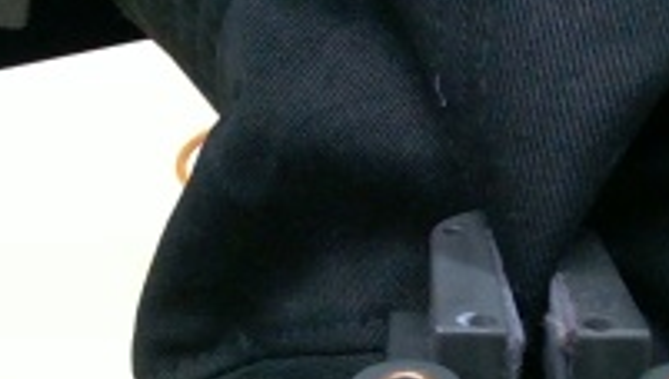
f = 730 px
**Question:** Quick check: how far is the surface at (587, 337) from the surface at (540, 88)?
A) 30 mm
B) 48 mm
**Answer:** A)

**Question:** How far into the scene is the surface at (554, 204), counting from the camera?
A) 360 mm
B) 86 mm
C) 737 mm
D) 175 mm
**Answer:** B)

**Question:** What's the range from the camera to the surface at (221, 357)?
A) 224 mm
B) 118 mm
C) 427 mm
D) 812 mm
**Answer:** B)

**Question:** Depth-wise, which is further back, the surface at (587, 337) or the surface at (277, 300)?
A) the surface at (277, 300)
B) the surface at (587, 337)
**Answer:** A)

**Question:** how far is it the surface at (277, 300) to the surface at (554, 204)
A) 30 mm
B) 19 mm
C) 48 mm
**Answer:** C)

